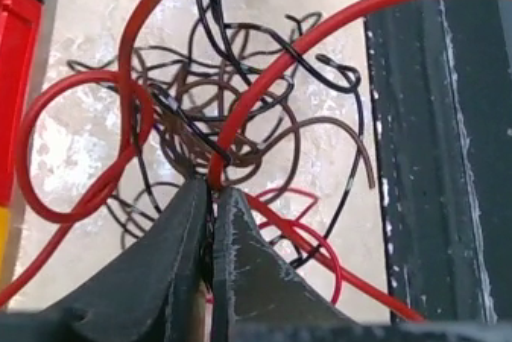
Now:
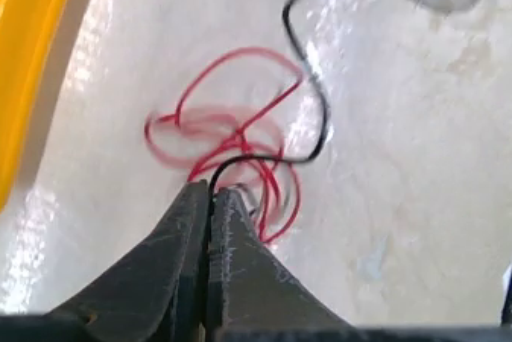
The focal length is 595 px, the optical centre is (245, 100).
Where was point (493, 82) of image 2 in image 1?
[336, 250]
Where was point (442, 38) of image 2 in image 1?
hidden
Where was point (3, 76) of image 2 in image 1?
out of view
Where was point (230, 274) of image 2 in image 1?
on the gripper
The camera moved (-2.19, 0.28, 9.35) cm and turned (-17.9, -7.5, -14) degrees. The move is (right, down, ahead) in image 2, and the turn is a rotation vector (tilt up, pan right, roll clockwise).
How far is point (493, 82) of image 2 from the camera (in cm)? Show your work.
Same point in image 1: (336, 250)
Lens distortion: small
Without the rotation = (336, 250) rotated by (17.9, 7.5, 14) degrees = (396, 91)
Disparity in x = 396 - 493 = -97 px
Pixels from centre = 396 - 245 = 151 px
Depth = (focal length · move right - pixels from centre · move ahead) / disparity = (595 · (-2.19) - 151 · 9.35) / (-97) = (-1303.05 - 1411.85) / (-97) = -2714.9 / (-97) = 28.0 cm
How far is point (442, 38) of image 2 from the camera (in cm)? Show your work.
Same point in image 1: hidden, so can't triangulate
Depth by eye ≈ 27.6 cm
